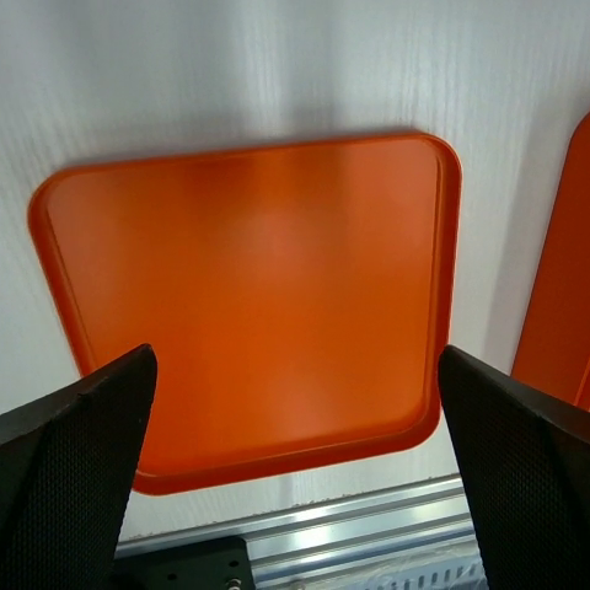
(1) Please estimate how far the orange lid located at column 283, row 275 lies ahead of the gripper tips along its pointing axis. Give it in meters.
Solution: 0.075 m in the pointing direction.
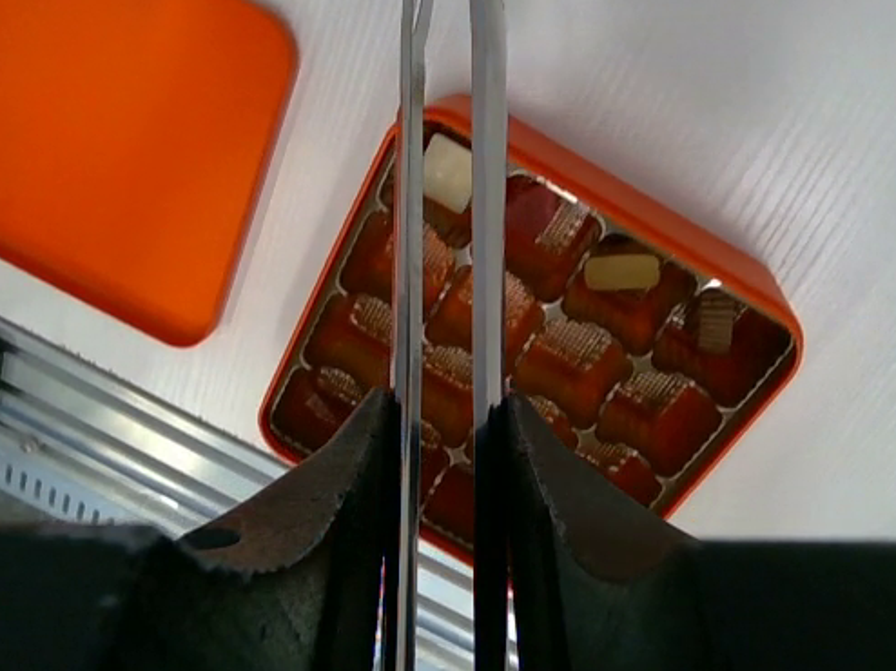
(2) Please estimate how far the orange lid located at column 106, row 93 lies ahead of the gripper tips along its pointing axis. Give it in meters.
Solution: 0.224 m in the pointing direction.
